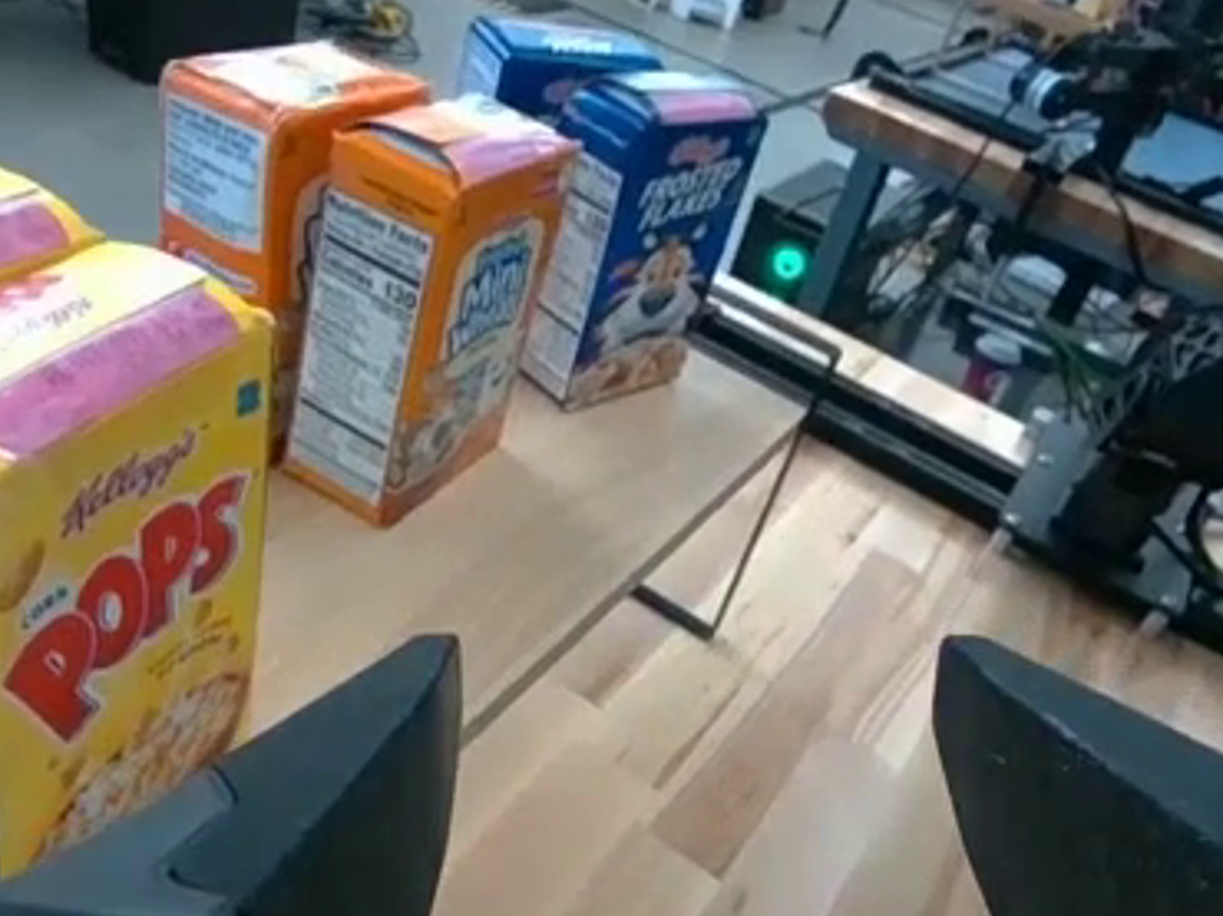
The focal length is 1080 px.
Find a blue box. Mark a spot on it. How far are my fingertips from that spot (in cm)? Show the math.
Where the fingertips would meet: pixel (714, 688), depth ≈ 11.0 cm
Blue box: pixel (662, 127), depth ≈ 37.4 cm
Ahead = object depth - fingertip depth = 37.4 - 11.0 = 26.4 cm
Right of the fingertips ≈ 0.7 cm
Down from the fingertips ≈ -15.0 cm
Straight-line distance = sqrt(ahead^2 + right^2 + down^2) = sqrt(26.4^2 + 0.7^2 + (-15.0)^2) = 30.4 cm
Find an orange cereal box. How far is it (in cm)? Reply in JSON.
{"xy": [451, 173], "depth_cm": 28.3}
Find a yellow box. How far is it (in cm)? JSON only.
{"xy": [18, 481], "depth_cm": 16.0}
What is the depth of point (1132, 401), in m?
0.661
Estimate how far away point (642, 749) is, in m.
0.502
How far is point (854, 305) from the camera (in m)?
2.242
